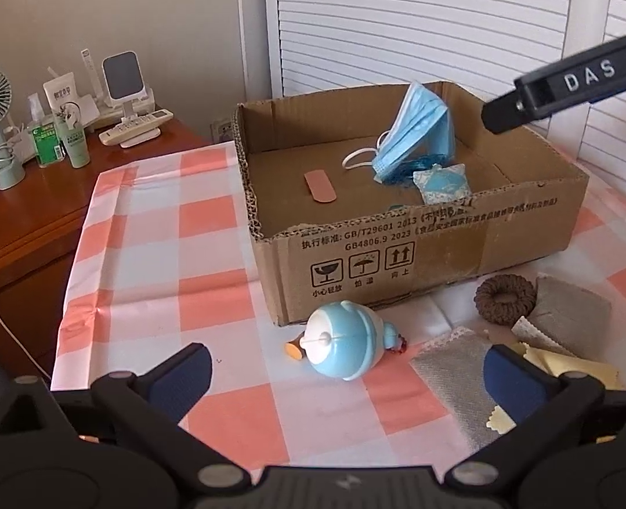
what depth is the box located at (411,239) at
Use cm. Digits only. 27.0
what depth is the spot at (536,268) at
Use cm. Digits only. 32.1
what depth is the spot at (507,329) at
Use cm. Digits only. 27.9
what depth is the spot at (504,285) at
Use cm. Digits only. 29.6
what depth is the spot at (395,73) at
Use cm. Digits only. 73.9
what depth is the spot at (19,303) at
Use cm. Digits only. 53.1
